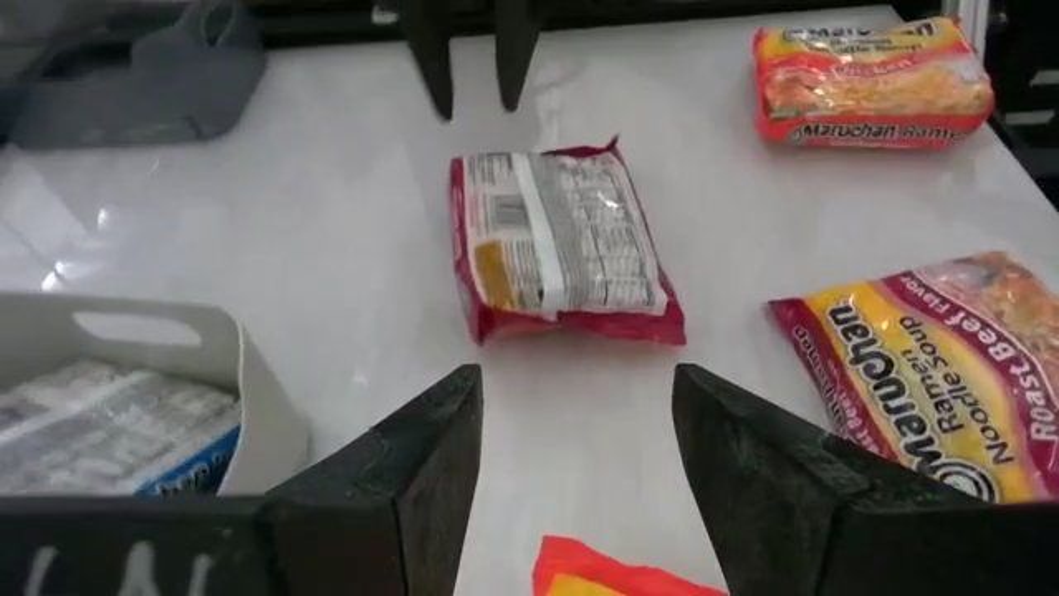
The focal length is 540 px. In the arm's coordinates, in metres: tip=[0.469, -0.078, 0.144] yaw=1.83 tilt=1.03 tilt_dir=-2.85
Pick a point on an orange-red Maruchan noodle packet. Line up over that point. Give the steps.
Orange-red Maruchan noodle packet: at (621, 570)
Where the gripper would land: (579, 548)
Offset right in the picture: about 0.015 m
Offset up in the picture: about -0.007 m
Picture right, in the arm's axes = (cos(yaw), sin(yaw)) = (cos(1.83), sin(1.83)) = (-0.256, 0.967)
Picture up, in the arm's axes = (-sin(yaw), cos(yaw)) = (-0.967, -0.256)
Move = offset right * picture right + offset up * picture up = 0.015 * (-0.256, 0.967) + (-0.007) * (-0.967, -0.256) = (0.003, 0.016) m
New position = tip + move = (0.469, -0.078) + (0.003, 0.016) = (0.472, -0.062) m
Distance to move = sqrt(0.003^2 + 0.016^2) = 0.016 m
Already lined up (within 0.02 m)? 0.016 < 0.02, so yes
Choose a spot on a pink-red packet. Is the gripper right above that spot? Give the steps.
Pink-red packet: at (560, 240)
Where the gripper would land: (579, 548)
Offset right in the picture: about -0.004 m
Offset up in the picture: about 0.139 m
Picture right, in the arm's axes = (cos(yaw), sin(yaw)) = (cos(1.83), sin(1.83)) = (-0.256, 0.967)
Picture up, in the arm's axes = (-sin(yaw), cos(yaw)) = (-0.967, -0.256)
Move = offset right * picture right + offset up * picture up = -0.004 * (-0.256, 0.967) + 0.139 * (-0.967, -0.256) = (-0.133, -0.039) m
New position = tip + move = (0.469, -0.078) + (-0.133, -0.039) = (0.336, -0.117) m
Distance to move = sqrt((-0.133)^2 + (-0.039)^2) = 0.139 m
Lined up (within 0.02 m)? 0.139 >= 0.02, so no
